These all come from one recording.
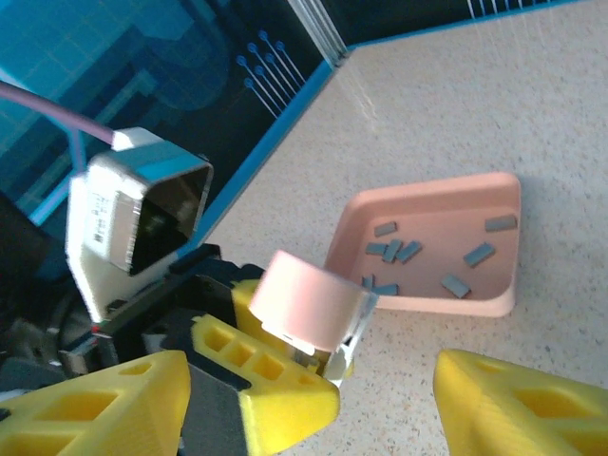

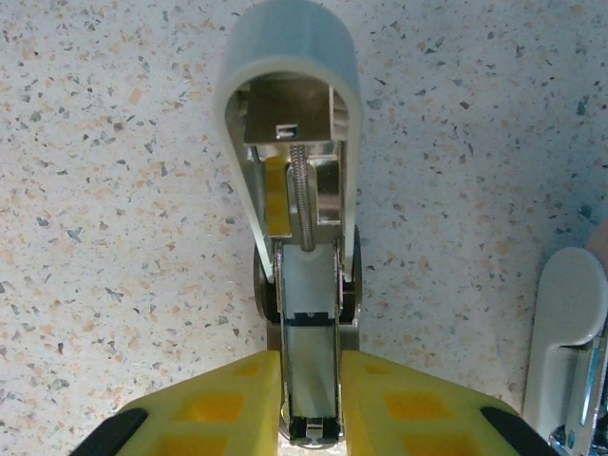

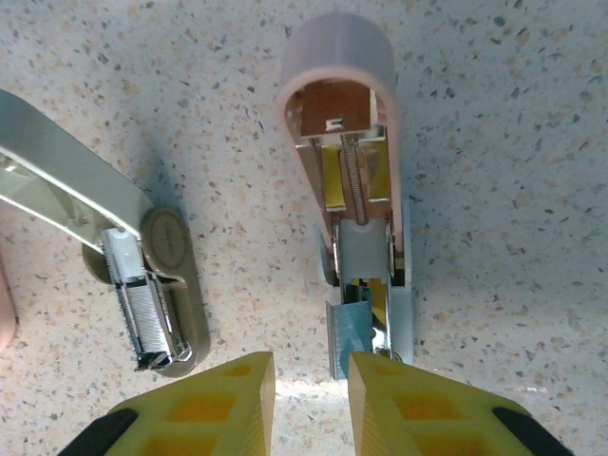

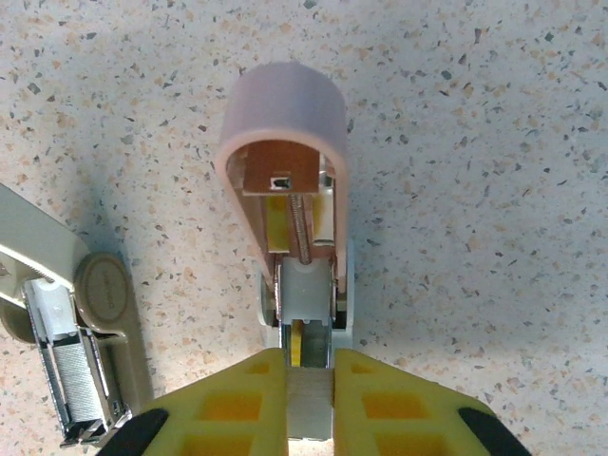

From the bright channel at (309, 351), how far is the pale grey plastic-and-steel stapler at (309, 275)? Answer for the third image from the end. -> Approximately 0.021 metres.
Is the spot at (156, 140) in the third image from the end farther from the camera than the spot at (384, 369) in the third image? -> Yes.
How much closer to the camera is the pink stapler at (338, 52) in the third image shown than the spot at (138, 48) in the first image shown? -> 0.552 metres.
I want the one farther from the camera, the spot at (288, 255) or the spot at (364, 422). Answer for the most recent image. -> The spot at (288, 255).
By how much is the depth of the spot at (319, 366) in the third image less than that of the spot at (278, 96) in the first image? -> 0.660 metres.
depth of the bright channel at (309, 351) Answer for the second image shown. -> Approximately 0.098 metres.
